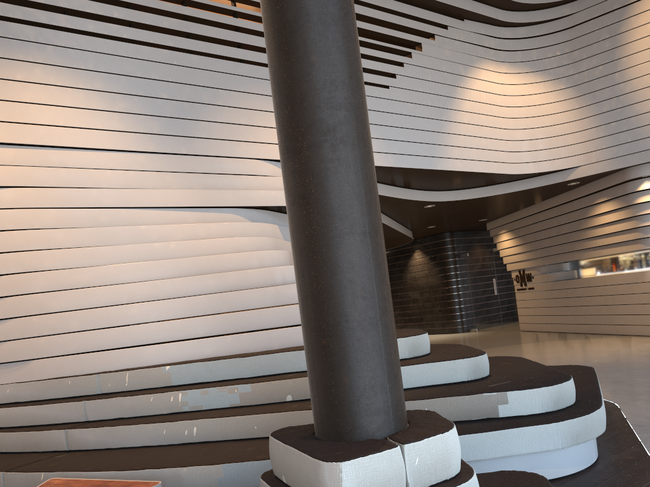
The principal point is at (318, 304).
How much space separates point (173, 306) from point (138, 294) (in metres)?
0.34

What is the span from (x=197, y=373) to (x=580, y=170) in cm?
731

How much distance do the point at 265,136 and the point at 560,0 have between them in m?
5.72

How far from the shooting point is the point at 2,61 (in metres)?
4.65

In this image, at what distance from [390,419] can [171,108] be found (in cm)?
448

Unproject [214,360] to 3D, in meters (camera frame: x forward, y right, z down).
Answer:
(4.32, -0.80, 0.44)

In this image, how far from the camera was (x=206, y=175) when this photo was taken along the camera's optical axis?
5683mm

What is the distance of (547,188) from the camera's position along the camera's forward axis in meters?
9.54

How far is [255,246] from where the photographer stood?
218 inches

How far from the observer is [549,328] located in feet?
39.6

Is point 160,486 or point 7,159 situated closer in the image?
point 160,486

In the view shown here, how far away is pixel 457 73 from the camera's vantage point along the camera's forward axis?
26.9ft

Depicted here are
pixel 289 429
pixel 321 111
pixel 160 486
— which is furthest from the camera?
pixel 160 486

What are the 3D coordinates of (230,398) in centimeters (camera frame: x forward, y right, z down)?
(410, -65, 69)

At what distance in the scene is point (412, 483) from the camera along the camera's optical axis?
1952 mm

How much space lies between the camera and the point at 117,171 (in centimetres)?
515

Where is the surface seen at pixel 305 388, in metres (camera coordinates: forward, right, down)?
(4.01, -0.09, 0.61)

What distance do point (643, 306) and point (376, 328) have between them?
29.3 ft

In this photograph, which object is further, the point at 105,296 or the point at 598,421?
the point at 105,296

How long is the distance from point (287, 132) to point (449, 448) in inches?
52.5

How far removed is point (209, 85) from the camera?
5.77m

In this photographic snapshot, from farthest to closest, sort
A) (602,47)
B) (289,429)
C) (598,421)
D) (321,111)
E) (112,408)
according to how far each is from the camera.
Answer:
(602,47) > (112,408) > (598,421) > (289,429) > (321,111)

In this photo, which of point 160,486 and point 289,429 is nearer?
point 289,429
